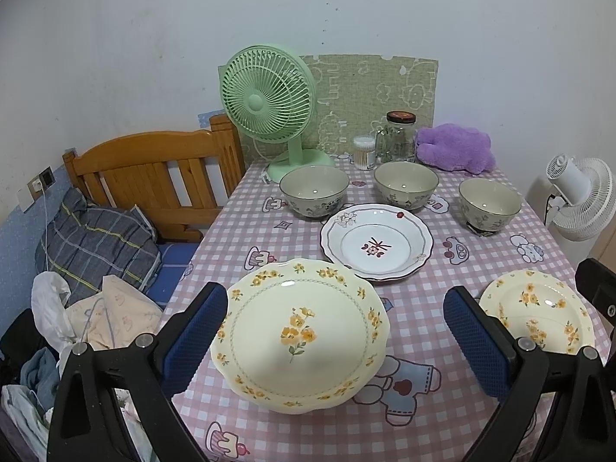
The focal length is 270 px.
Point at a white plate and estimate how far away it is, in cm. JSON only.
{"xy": [383, 243], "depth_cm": 43.9}
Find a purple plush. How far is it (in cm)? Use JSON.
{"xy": [451, 147], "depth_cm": 63.2}
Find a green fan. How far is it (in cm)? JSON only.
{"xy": [268, 87], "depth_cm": 44.5}
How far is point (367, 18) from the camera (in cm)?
53.8
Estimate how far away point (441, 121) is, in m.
0.69
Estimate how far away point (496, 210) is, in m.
0.46
